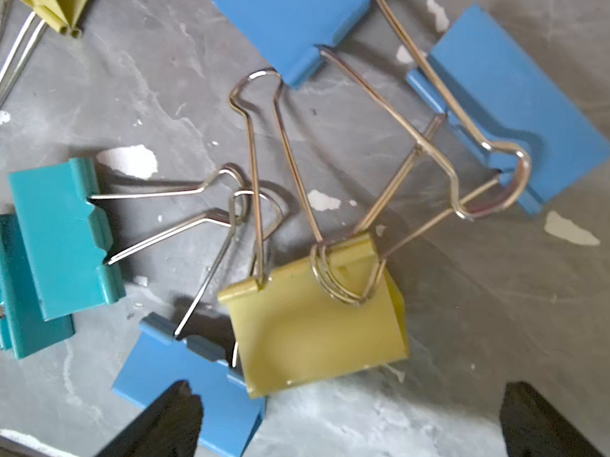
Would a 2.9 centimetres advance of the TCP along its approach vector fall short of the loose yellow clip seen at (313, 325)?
no

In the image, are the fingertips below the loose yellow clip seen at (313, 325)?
yes

